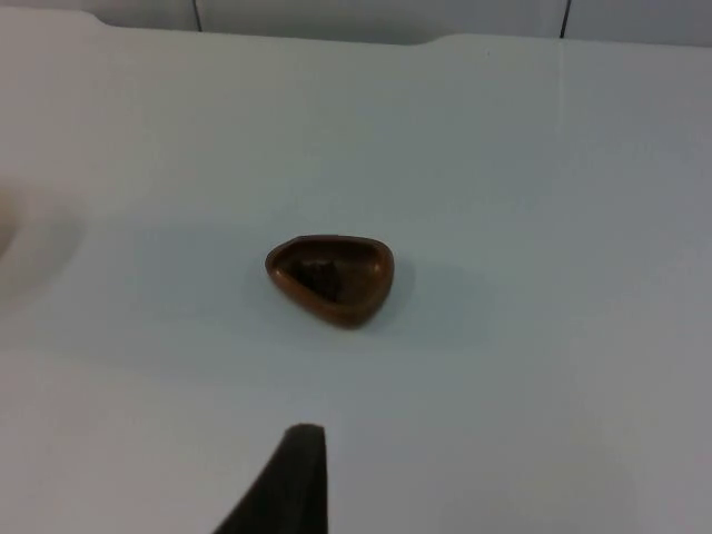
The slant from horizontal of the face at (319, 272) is 9 degrees.
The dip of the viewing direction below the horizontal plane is 48 degrees.
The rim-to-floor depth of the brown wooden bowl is 1.6 cm.
